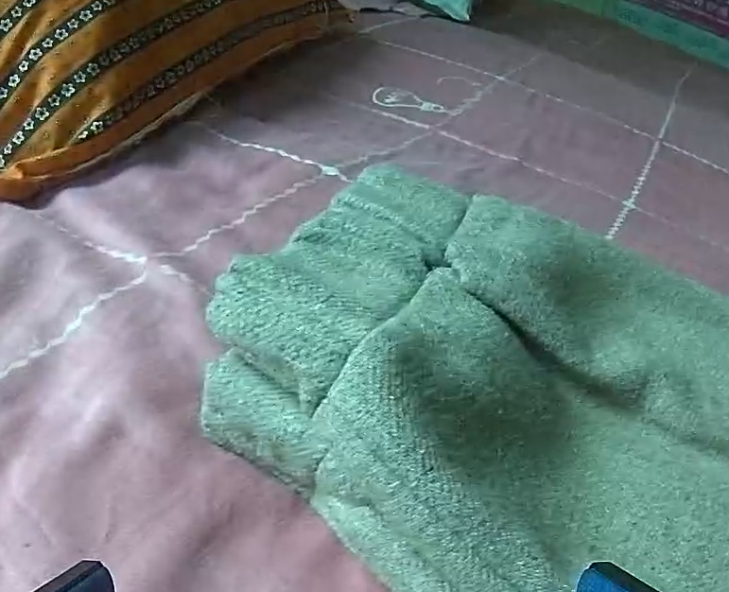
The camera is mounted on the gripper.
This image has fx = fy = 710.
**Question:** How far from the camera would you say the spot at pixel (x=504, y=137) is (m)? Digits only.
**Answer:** 0.517

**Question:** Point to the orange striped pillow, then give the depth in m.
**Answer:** (x=84, y=10), 0.365m

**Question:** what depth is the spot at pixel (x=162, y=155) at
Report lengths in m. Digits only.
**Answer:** 0.394

